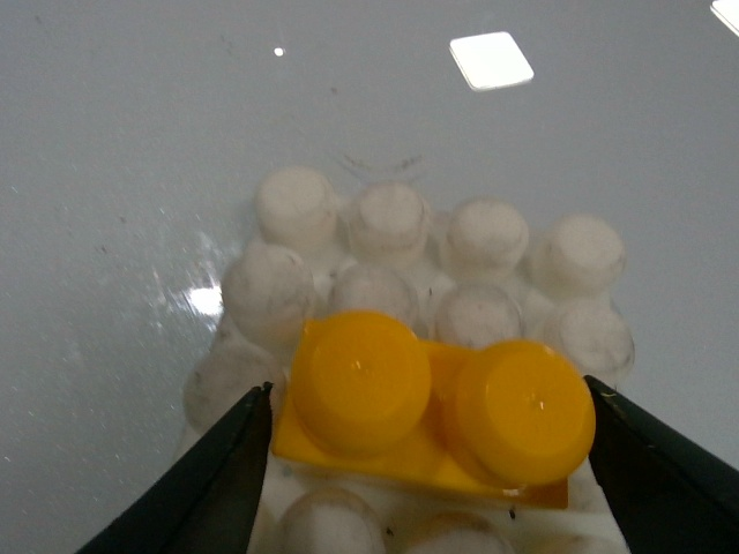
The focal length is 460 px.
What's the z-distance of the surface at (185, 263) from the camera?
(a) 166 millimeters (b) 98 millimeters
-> a
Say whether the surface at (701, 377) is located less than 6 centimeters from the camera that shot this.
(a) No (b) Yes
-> a
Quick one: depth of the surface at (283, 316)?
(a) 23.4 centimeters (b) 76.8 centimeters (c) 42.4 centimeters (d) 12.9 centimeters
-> d
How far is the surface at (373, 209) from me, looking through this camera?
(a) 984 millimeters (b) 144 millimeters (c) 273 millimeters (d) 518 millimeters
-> b
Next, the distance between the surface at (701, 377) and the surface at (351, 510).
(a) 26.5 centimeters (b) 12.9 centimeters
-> b
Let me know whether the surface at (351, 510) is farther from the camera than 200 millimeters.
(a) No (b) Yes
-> a
